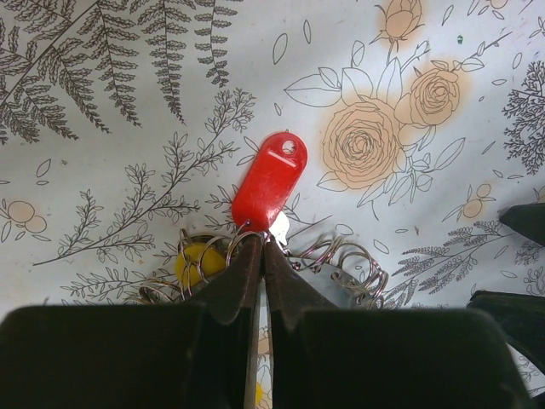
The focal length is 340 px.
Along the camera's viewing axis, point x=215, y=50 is 13 cm out.
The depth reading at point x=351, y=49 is 14 cm.
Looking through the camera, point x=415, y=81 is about 15 cm away.
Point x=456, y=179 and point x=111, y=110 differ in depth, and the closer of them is point x=111, y=110.
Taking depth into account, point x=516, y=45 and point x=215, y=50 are 14 cm apart.
